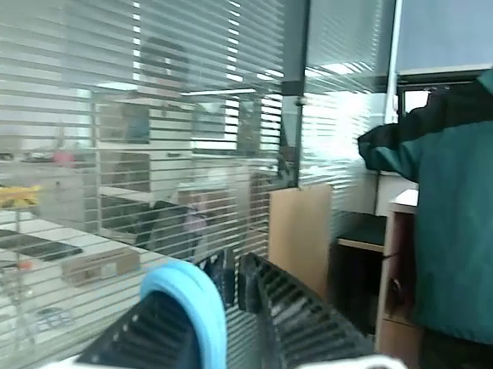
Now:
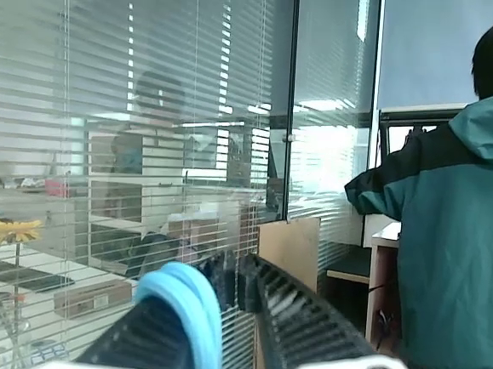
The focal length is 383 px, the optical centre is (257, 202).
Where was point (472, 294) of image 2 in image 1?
out of view
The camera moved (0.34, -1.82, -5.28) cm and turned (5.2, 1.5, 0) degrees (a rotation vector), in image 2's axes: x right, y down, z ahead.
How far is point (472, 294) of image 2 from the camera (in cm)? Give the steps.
Same point in image 1: out of view, so can't triangulate
Estimated depth ≈ 85.8 cm
